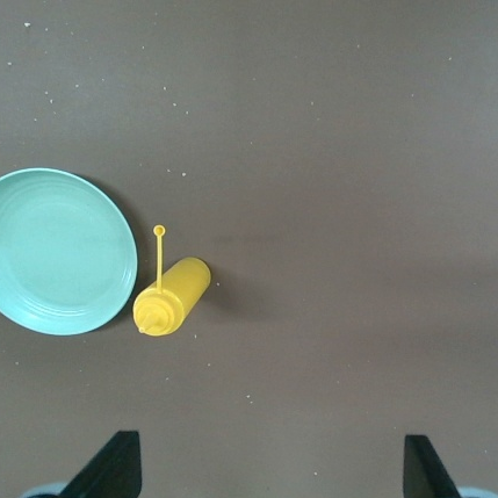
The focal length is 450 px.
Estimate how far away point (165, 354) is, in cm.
57.9
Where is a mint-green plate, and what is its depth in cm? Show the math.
Pixel: (49, 250)
Endpoints: (51, 168), (51, 333)
Apparent span = 333 - 168 = 165 px
Actual span ≈ 19.8 cm
Distance = focal length * actual span / apparent span = 450 * 19.8 / 165 = 54.0 cm
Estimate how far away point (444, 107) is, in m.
0.508
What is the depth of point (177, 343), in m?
0.575
